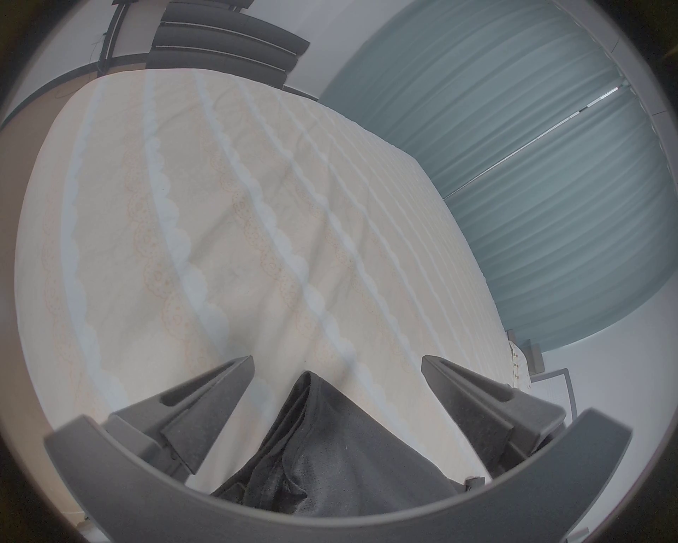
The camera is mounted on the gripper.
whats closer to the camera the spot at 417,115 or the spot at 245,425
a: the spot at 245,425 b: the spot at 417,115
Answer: a
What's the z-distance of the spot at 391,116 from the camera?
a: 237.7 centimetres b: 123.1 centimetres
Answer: b
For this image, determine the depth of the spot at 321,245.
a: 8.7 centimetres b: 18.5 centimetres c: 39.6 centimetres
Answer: b
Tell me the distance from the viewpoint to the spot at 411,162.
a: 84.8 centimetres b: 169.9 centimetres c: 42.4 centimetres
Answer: a
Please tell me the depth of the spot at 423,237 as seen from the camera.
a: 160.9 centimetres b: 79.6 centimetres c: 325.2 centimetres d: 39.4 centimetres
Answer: d
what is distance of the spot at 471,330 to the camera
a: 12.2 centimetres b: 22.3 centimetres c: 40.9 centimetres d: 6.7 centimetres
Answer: c
